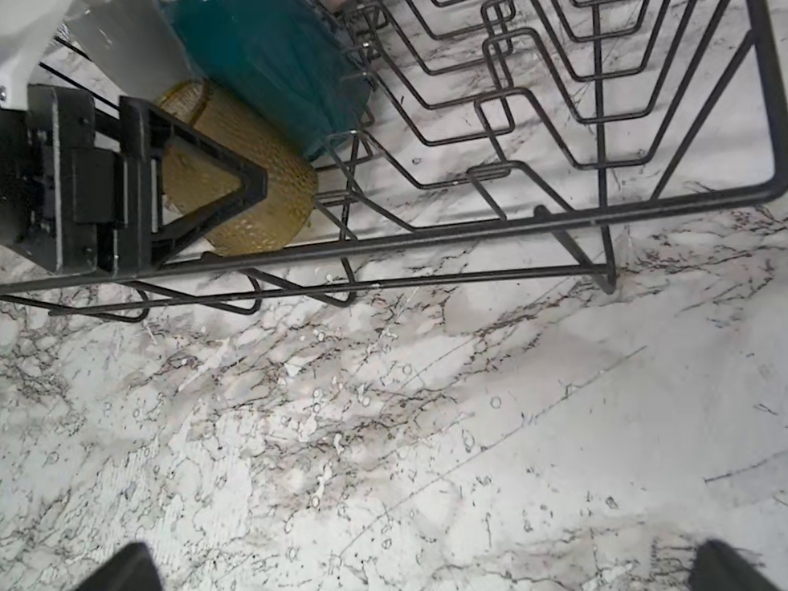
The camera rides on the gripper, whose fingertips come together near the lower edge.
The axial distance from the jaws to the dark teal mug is 227 millimetres.
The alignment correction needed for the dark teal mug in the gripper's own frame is 83 millimetres left and 66 millimetres up.
